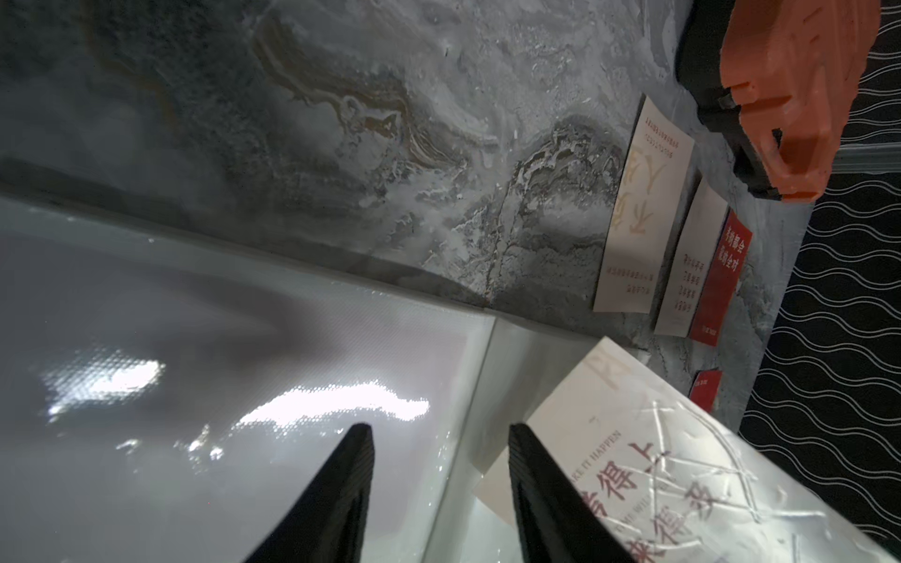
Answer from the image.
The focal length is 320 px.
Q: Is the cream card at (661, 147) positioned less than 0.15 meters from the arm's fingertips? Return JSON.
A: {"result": false}
